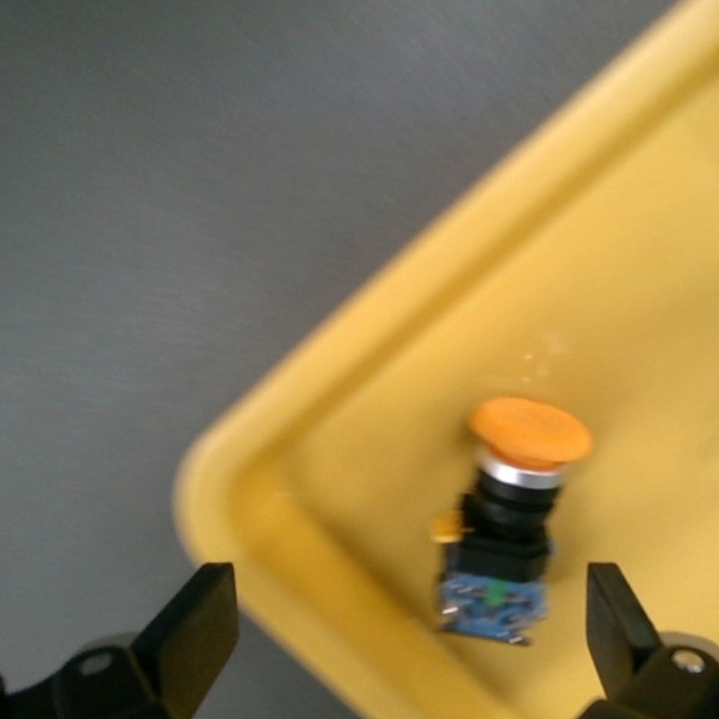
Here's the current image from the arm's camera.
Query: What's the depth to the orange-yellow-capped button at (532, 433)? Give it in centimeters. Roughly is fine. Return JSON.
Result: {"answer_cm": 19}
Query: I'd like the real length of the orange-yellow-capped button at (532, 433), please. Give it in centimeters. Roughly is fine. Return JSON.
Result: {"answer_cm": 4}
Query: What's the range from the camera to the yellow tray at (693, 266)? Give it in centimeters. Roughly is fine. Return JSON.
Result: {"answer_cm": 20}
